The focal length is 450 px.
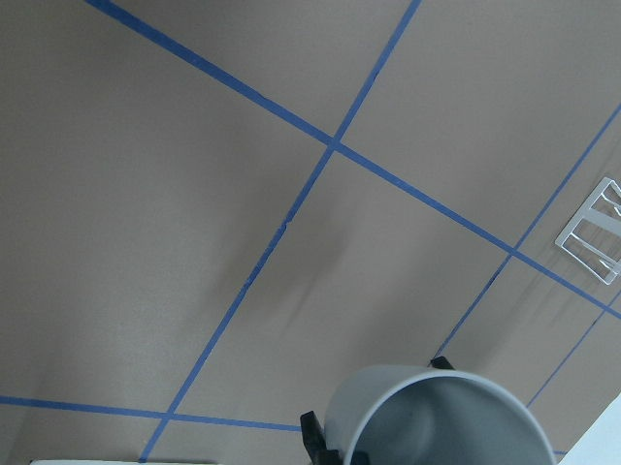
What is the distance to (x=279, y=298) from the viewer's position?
0.56m

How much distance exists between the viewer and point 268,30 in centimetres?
40.7

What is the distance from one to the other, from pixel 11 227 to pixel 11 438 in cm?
25.4

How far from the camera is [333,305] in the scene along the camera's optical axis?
599 mm

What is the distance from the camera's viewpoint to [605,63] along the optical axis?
60.8cm

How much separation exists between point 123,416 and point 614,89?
0.79 meters

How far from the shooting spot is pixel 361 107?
1.582 feet

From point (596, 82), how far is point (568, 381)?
702 mm

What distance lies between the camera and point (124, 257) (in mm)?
447

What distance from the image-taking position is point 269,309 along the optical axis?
556 millimetres

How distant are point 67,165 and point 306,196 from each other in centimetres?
23.5

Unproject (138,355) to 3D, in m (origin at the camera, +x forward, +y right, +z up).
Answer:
(0.505, -0.193, -0.134)

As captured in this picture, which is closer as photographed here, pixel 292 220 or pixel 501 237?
pixel 292 220

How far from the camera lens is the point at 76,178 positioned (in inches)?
15.57

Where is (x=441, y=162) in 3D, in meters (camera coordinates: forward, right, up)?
(0.565, 0.163, 0.091)

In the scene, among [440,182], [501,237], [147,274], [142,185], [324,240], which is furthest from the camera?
[501,237]

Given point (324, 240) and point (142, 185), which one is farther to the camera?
point (324, 240)

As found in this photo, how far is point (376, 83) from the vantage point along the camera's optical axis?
477mm

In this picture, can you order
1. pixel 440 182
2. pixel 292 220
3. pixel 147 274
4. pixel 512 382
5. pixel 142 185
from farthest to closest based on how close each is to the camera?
pixel 512 382
pixel 440 182
pixel 292 220
pixel 147 274
pixel 142 185

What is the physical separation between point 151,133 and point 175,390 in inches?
12.55

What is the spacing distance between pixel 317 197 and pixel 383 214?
10.0cm

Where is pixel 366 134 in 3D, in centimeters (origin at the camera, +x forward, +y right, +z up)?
(50.0, 6.1, 11.2)

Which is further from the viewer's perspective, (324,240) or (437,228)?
(437,228)
